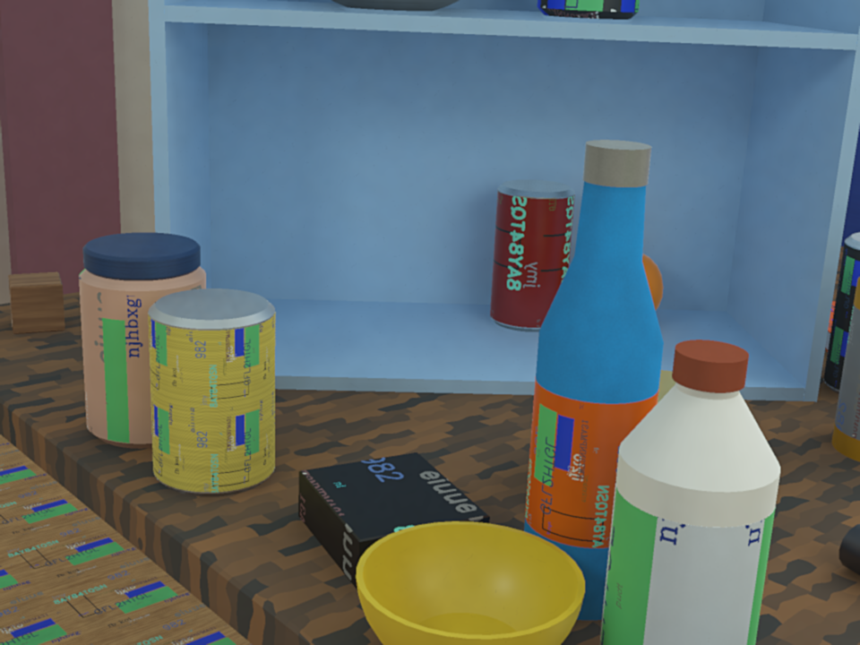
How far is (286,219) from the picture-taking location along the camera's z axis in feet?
3.337

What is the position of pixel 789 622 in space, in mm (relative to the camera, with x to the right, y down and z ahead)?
(180, 150, 567)

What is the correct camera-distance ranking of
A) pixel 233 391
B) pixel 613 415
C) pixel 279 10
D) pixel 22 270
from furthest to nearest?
pixel 22 270 > pixel 279 10 > pixel 233 391 > pixel 613 415

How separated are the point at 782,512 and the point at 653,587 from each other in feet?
0.801

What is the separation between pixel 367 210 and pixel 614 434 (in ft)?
1.738

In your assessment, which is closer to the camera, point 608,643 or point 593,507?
point 608,643

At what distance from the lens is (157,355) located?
25.78 inches

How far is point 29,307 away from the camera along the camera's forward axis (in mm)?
941

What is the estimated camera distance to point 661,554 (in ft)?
1.530

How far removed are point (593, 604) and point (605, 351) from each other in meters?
0.131

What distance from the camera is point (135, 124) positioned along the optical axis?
2.975m

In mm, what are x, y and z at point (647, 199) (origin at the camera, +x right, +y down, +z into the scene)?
(197, -112, 1027)

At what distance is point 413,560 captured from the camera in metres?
0.557

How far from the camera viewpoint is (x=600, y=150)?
510mm

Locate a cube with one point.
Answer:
[36,303]

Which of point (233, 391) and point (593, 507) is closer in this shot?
point (593, 507)

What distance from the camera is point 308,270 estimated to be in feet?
3.386

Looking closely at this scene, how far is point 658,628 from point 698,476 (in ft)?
0.233
